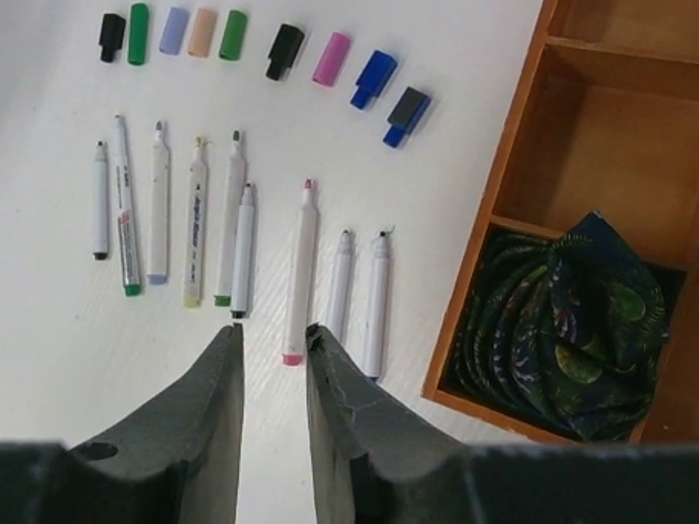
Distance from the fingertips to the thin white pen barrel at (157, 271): 0.262 meters.
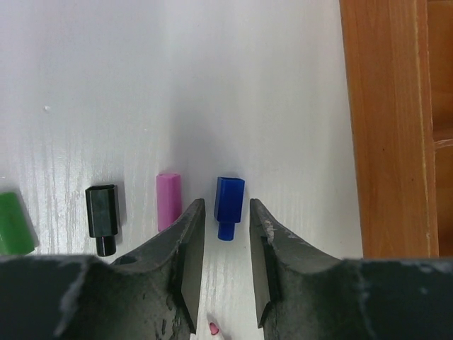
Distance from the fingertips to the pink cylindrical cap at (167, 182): 0.034 meters.
